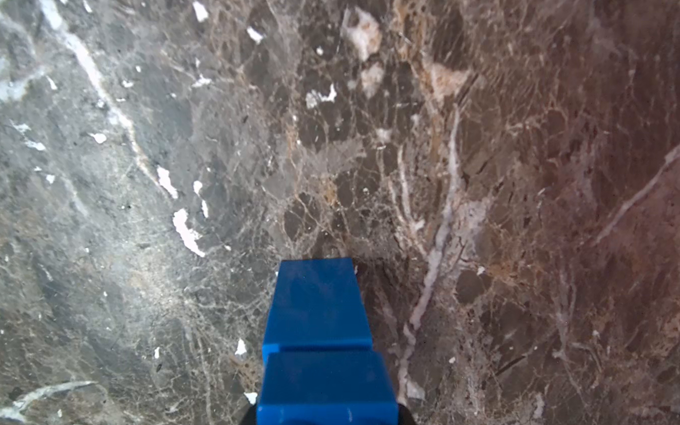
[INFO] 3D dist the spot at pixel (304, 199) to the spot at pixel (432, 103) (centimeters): 6.2
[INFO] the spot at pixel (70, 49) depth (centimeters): 12.0
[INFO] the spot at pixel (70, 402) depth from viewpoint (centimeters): 15.9
